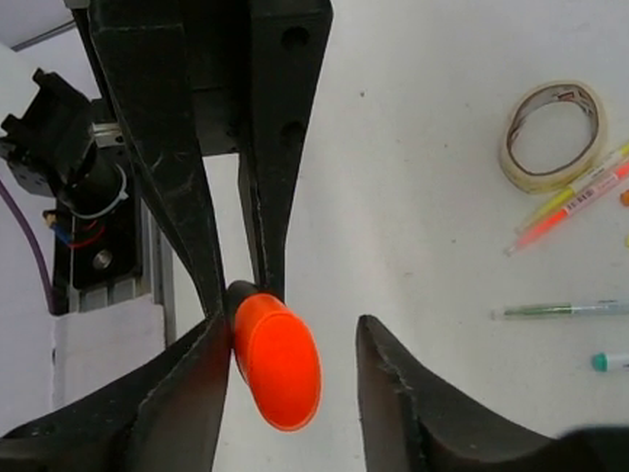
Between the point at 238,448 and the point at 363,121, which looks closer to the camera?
the point at 238,448

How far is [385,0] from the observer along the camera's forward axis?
61.4 centimetres

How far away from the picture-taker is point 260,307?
0.436 feet

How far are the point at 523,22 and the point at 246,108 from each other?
0.456 m

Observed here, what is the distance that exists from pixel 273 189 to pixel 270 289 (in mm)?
36

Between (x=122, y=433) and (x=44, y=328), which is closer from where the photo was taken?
(x=122, y=433)

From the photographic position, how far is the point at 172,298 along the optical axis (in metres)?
0.505

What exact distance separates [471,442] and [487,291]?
375mm

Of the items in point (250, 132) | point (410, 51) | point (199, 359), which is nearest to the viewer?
point (199, 359)

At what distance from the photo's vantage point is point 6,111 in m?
0.435

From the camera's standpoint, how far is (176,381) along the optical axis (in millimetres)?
96

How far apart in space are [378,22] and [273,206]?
0.470 m

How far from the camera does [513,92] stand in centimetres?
50.9

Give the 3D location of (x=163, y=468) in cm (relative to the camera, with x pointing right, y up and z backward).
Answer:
(-2.2, -3.4, -8.1)

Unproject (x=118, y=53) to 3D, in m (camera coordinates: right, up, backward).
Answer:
(-0.050, 0.046, -0.146)

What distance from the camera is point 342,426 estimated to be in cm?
40.8

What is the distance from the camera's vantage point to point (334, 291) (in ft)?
1.519

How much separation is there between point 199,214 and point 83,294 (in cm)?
39.8

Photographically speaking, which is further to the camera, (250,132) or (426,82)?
(426,82)

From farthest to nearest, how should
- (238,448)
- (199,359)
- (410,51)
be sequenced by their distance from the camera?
(410,51), (238,448), (199,359)

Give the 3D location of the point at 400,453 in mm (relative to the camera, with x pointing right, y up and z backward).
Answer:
(11, -28, -72)

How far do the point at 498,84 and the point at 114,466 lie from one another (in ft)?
1.704

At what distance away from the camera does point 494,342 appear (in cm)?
40.7
